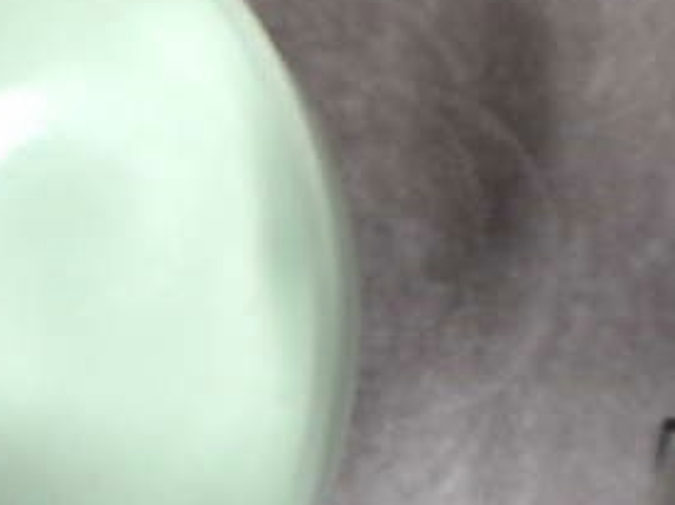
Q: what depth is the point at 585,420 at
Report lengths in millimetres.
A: It's about 175 millimetres away.
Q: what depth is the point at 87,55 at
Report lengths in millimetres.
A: It's about 185 millimetres away.
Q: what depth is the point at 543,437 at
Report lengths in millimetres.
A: It's about 177 millimetres away.
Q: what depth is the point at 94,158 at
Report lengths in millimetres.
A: It's about 194 millimetres away.
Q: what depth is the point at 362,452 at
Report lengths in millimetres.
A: It's about 187 millimetres away.
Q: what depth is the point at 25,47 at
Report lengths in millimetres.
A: It's about 187 millimetres away.
